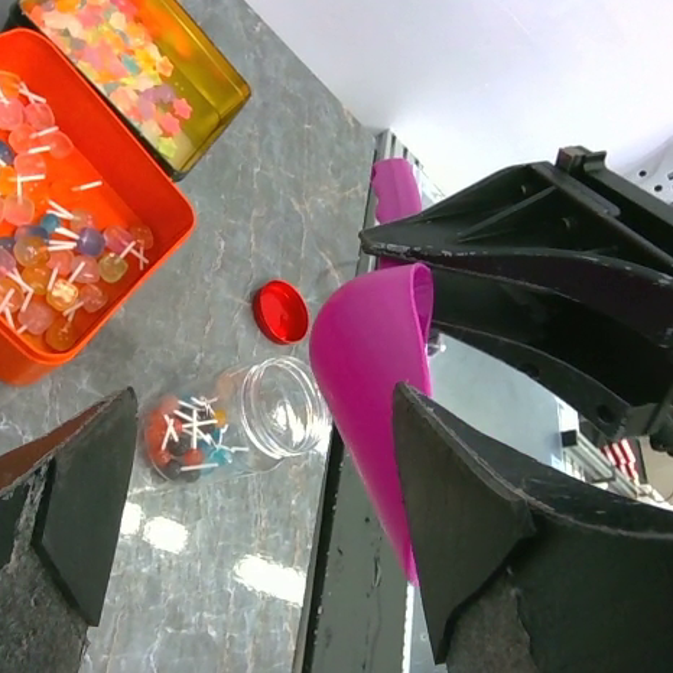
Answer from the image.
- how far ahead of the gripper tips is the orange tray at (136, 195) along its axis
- 29.5 cm
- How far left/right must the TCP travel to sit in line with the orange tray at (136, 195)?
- Left: 10.5 cm
